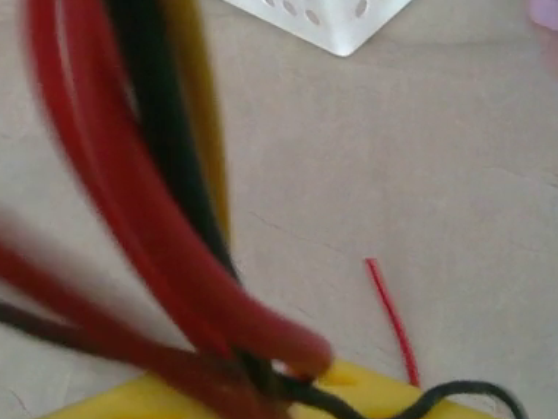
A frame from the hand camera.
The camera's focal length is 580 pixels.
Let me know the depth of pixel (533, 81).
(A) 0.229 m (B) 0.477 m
(A) 0.229 m
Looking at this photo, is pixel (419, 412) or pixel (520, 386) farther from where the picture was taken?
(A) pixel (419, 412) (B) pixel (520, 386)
(B) pixel (520, 386)
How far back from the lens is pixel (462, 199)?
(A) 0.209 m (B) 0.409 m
(A) 0.209 m
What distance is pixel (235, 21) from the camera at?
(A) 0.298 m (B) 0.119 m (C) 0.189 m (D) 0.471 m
(A) 0.298 m
